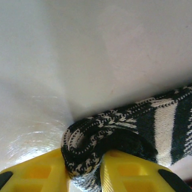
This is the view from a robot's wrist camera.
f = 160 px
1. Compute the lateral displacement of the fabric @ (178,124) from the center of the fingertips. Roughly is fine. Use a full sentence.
The lateral offset of the fabric @ (178,124) from the gripper fingertips is 5 centimeters to the right.
